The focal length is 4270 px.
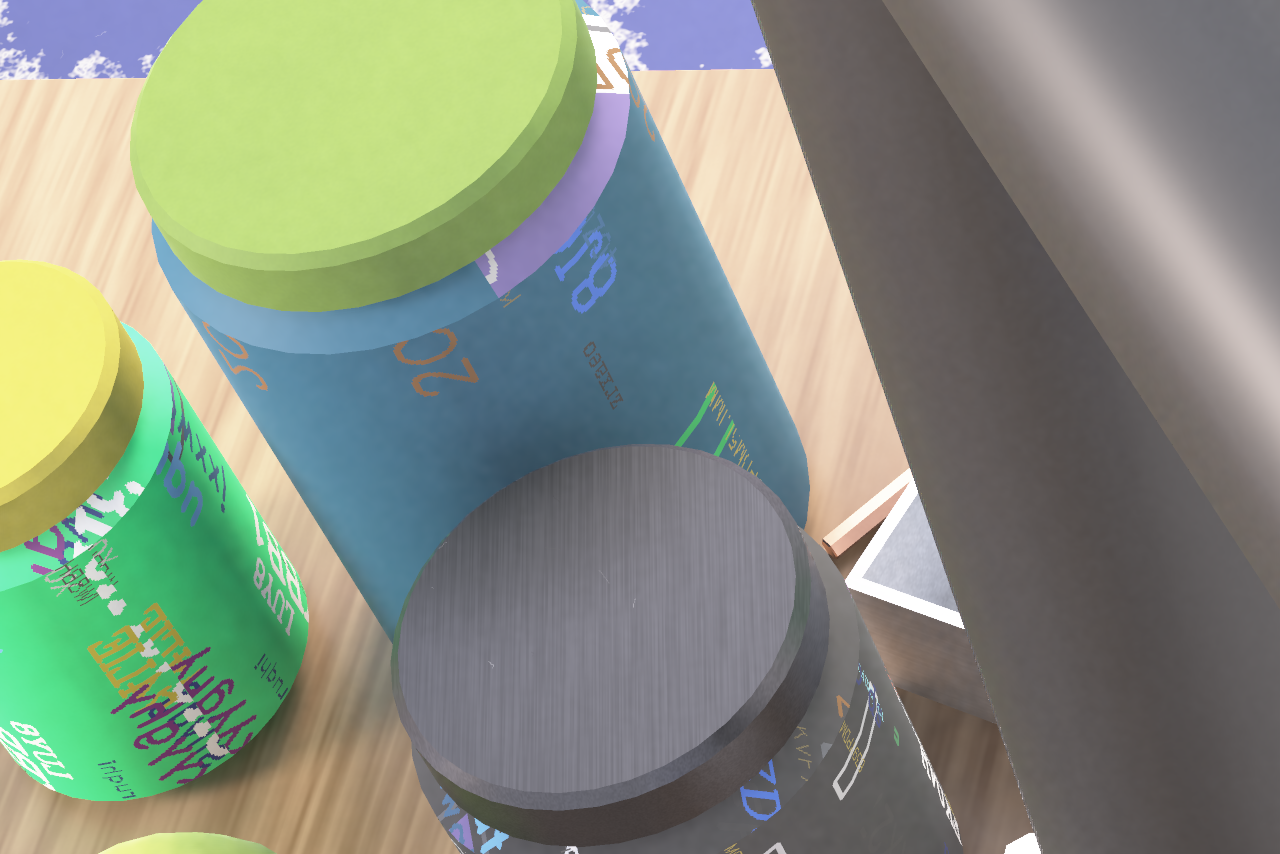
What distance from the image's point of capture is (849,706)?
27.21 inches

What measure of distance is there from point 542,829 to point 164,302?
0.843ft

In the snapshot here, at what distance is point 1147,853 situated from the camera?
0.53 meters

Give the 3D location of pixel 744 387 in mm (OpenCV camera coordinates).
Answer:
(19, -7, 777)

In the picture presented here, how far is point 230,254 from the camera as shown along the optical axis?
2.326 feet

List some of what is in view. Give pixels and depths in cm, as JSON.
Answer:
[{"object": "jar", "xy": [654, 675], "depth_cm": 68.2}]

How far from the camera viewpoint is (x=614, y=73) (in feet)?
2.40

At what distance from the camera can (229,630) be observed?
80.1 centimetres

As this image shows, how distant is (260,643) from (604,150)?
0.464 feet

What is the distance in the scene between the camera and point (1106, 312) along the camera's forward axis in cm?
37.4

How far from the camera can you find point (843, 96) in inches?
18.18

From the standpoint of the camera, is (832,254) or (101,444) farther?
(832,254)

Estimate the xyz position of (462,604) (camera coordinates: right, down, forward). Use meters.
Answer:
(-0.029, 0.029, 0.703)

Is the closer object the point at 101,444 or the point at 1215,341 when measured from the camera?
the point at 1215,341

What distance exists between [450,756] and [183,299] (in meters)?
0.10

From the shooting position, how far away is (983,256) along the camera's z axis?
0.47 meters

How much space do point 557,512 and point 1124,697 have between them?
208 millimetres

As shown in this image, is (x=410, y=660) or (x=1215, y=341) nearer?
(x=1215, y=341)
